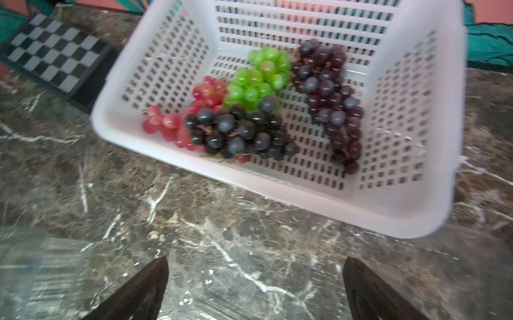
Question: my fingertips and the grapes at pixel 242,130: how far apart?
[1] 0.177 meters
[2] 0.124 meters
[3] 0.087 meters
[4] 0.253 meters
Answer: 2

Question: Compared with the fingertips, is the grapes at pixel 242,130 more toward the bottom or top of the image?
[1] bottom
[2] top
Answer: 2

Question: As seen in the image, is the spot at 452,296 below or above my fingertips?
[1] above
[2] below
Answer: 2

